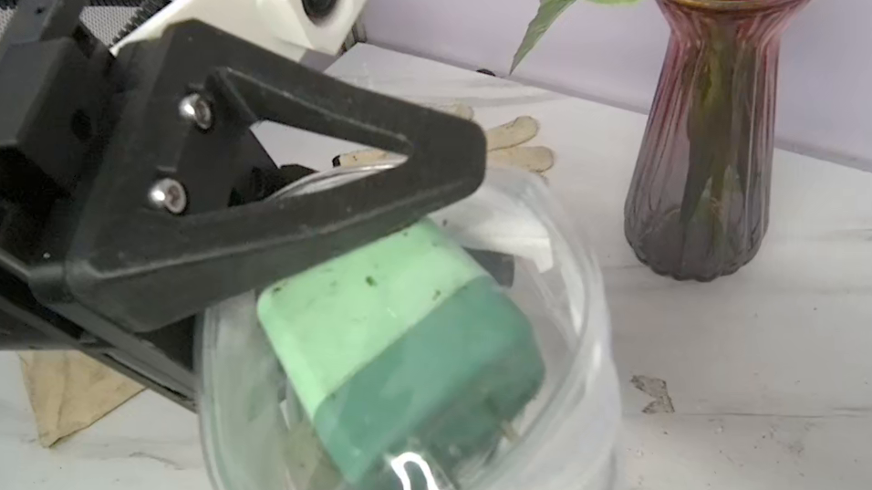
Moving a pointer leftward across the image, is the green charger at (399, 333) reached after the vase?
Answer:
Yes
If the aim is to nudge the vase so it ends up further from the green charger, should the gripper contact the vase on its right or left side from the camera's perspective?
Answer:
Left
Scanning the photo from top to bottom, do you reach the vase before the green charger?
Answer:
Yes
